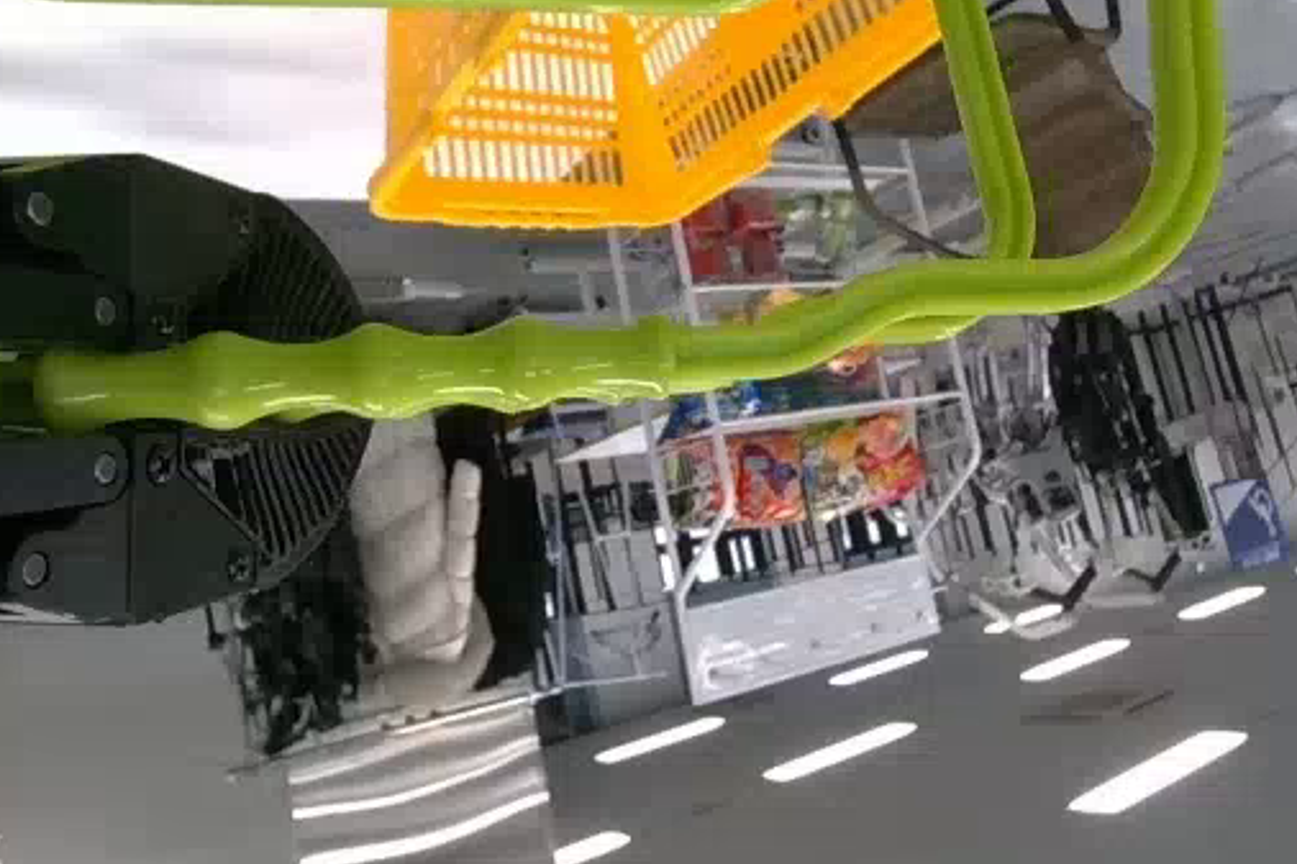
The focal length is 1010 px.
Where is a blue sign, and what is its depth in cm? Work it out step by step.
Position in the image: (1252, 524)
Opposite edges: (1239, 480), (1263, 564)
Span in the image = √((1263 - 1239)² + (564 - 480)²) = 87 px
Actual span ≈ 55.3 cm
Depth = focal length × actual span / span in the image = 1010 × 55.3 / 87 = 642.0 cm
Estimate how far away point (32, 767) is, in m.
3.514
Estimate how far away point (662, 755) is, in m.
7.970
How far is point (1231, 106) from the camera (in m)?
3.557
